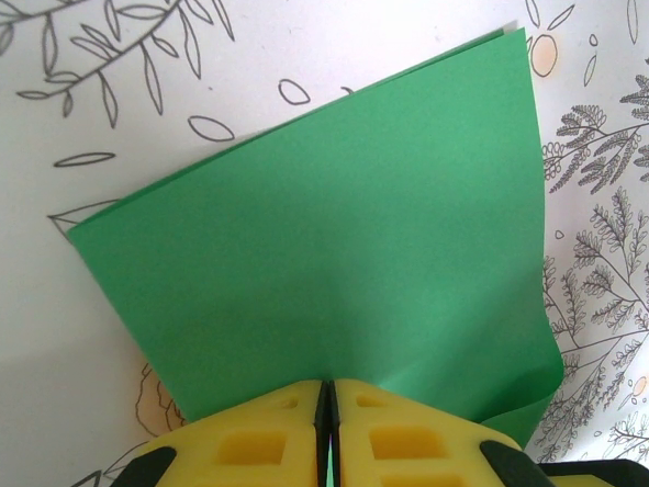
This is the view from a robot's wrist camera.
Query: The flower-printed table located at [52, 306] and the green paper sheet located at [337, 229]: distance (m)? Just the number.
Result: 0.049
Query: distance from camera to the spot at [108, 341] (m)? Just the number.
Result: 0.069
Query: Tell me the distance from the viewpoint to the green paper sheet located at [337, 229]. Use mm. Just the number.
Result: 83
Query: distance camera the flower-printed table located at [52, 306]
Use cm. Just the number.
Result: 6.3
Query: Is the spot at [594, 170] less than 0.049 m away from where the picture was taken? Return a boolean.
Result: False
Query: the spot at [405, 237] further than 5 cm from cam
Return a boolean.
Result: True
